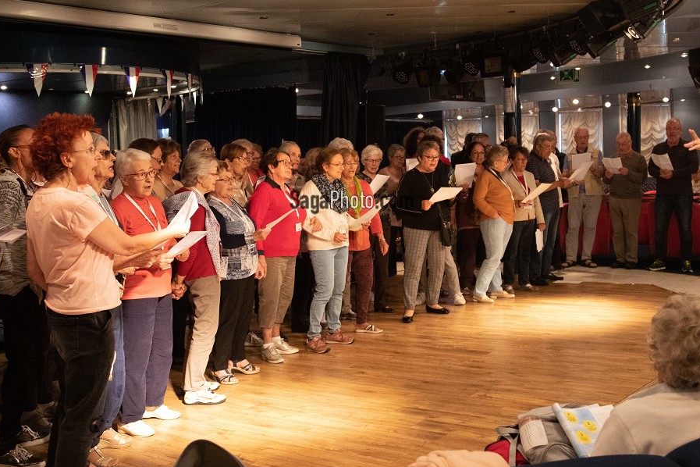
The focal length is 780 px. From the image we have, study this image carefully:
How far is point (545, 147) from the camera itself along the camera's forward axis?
8.57m

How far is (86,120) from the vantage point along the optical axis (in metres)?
2.94

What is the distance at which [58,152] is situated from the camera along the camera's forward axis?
113 inches

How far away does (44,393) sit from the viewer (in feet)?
14.2

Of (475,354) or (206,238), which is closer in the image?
(206,238)

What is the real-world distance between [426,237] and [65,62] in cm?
476

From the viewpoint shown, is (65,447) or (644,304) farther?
(644,304)

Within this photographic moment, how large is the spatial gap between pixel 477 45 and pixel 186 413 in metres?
7.56

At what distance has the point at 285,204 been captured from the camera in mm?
5513

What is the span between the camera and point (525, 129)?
19497mm

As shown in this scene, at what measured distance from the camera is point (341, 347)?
6.15 m

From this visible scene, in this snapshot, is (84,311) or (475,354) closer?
(84,311)

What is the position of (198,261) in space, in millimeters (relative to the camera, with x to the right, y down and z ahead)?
(-893, 162, 4625)

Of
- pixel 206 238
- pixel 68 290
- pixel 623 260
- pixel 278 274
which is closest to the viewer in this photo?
pixel 68 290

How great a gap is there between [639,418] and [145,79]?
32.1 feet

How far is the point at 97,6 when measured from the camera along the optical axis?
843 centimetres

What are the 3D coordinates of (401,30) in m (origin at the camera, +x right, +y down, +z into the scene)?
(0.69, -2.73, 10.40)

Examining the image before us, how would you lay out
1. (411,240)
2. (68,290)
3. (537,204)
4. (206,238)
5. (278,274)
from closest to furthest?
(68,290) < (206,238) < (278,274) < (411,240) < (537,204)

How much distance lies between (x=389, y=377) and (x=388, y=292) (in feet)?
9.88

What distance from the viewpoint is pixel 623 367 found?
17.2 feet

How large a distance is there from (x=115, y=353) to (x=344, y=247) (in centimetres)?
283

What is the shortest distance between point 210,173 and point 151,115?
29.8 feet

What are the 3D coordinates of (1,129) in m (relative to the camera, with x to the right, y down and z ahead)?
(-5.01, -1.50, 11.22)
